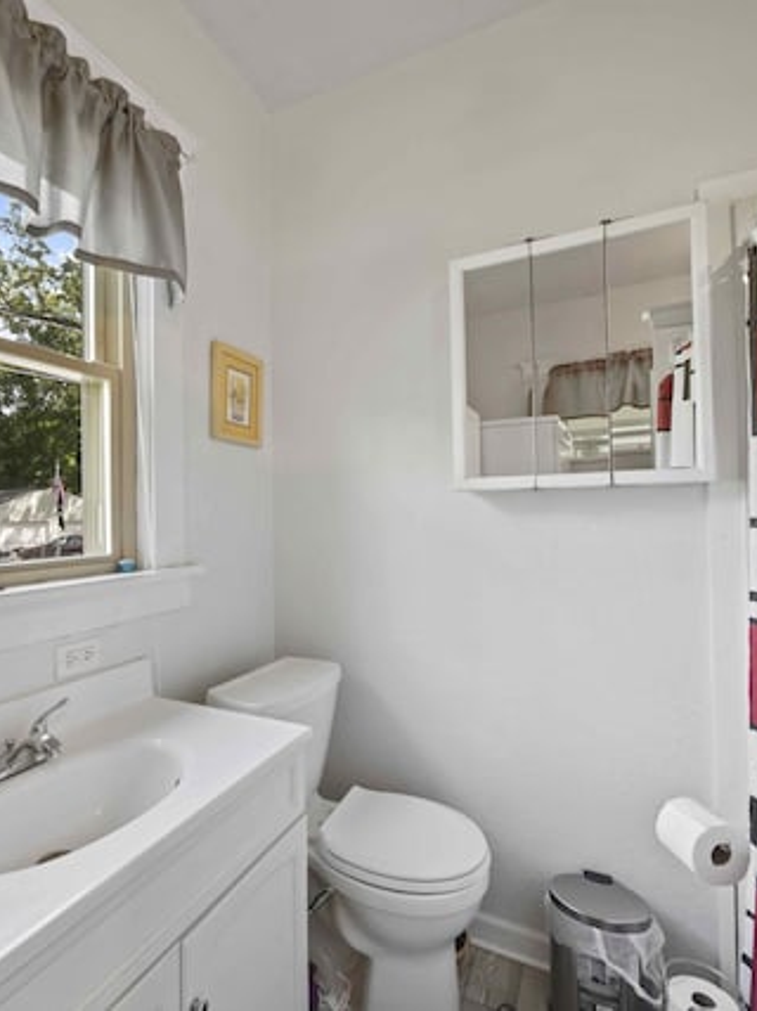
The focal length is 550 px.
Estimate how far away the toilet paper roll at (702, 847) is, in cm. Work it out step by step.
Edge pixels: (656, 814), (748, 870)
Physical span ≈ 22.0 cm
Span in the image = √((748 − 656)² + (870 − 814)²) = 108 px
Distance = focal length × physical span / span in the image = 550 × 22.0 / 108 = 112.0 cm
